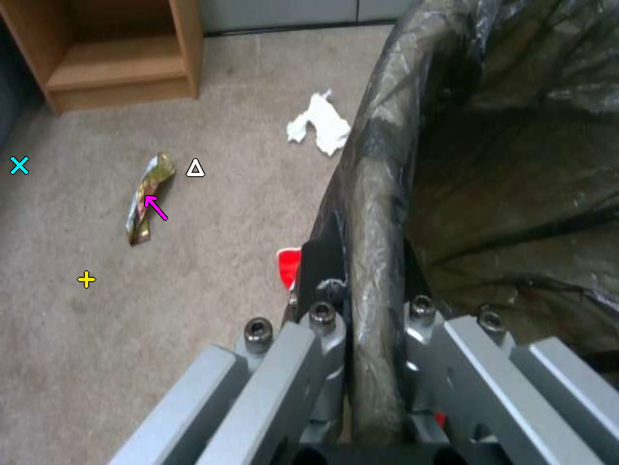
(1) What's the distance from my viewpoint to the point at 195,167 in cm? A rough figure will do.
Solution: 76
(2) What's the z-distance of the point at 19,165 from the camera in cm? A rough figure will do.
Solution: 76
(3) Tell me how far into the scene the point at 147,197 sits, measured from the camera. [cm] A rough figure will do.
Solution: 67
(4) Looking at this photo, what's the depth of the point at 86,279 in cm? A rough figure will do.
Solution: 59
